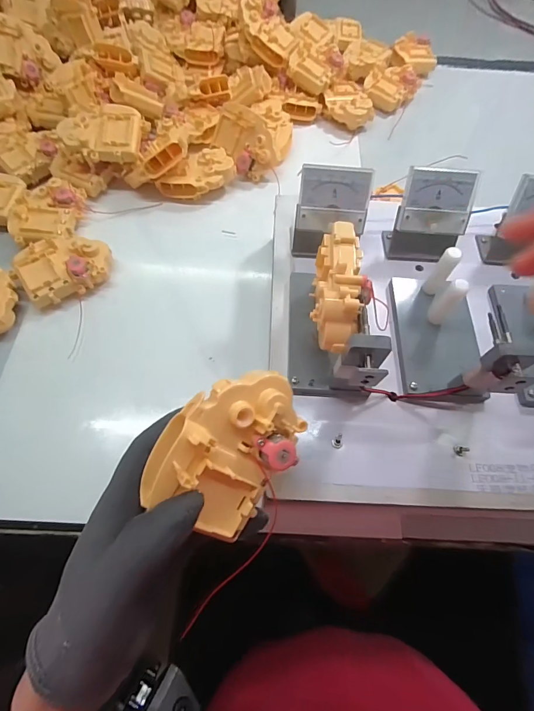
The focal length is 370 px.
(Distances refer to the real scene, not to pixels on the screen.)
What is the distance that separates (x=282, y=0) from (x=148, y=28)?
23.8 centimetres

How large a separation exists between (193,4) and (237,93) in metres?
0.191

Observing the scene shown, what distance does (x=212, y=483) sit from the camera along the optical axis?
0.662 feet

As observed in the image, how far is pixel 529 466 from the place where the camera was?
291 millimetres

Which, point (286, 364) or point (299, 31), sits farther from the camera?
point (299, 31)

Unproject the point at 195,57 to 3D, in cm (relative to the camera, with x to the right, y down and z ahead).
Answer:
(-11.1, -46.4, 57.4)

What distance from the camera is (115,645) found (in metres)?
0.175

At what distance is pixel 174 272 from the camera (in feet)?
1.447

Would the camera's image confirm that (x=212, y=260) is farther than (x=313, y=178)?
Yes

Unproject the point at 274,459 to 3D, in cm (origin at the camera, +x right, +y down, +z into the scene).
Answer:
(0.4, 5.8, 20.7)

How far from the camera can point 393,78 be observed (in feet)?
1.958

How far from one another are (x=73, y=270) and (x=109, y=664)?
13.66 inches

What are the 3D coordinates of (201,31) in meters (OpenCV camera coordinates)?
(-0.100, -0.498, 0.566)

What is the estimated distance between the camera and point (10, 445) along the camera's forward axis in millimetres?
356

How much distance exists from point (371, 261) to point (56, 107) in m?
0.522

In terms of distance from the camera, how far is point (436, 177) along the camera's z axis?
12.95 inches

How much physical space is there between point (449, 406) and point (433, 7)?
998 mm

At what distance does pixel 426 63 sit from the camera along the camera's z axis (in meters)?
0.631

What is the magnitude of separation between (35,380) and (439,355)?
39.2 cm

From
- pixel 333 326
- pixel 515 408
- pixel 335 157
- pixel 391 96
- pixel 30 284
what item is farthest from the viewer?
pixel 391 96

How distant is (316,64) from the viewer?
552 mm

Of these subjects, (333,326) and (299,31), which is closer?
(333,326)

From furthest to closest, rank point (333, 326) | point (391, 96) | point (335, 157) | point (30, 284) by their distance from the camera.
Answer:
point (391, 96) → point (335, 157) → point (30, 284) → point (333, 326)
